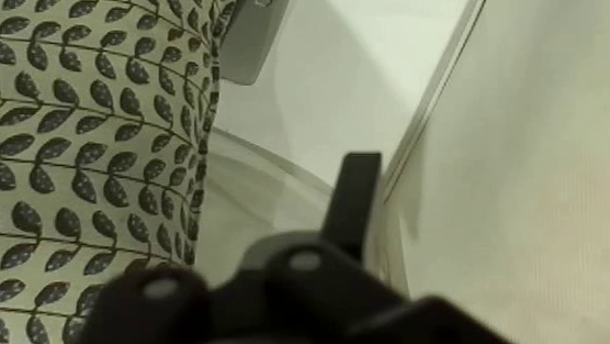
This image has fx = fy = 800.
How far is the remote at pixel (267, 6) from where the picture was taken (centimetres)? About 74.7 cm.
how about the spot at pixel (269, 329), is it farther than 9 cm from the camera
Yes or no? Yes.
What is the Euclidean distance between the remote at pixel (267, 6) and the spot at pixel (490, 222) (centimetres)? My estimate is 28.4 cm.
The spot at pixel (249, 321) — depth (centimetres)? 11.6 cm, roughly.
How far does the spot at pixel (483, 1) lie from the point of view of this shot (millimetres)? The depth is 747 mm.
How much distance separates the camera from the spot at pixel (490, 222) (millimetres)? The camera is 703 mm from the spot at pixel (490, 222).
